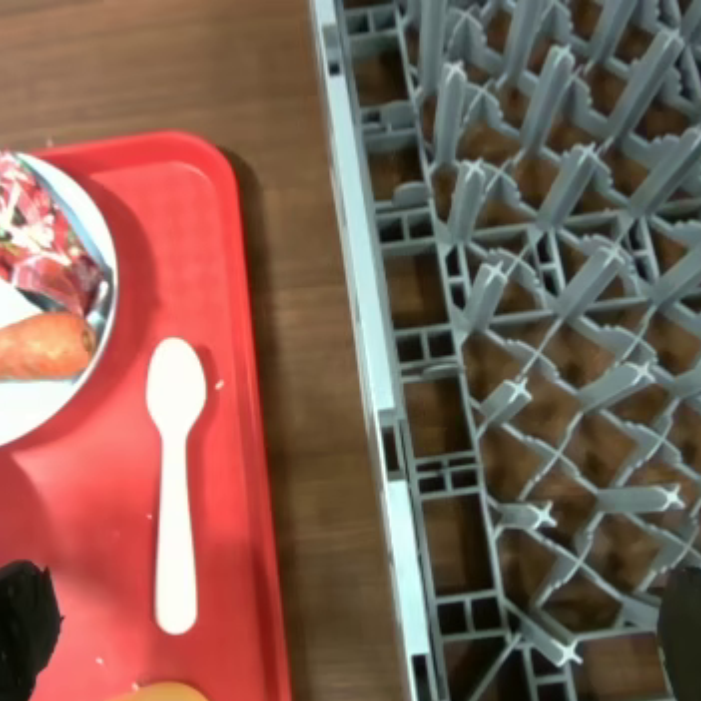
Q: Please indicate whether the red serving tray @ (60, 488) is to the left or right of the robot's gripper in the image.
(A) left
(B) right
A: A
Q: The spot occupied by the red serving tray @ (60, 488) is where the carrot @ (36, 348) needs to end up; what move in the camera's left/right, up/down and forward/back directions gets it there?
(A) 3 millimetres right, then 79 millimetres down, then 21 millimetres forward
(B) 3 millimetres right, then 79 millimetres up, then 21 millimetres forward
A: A
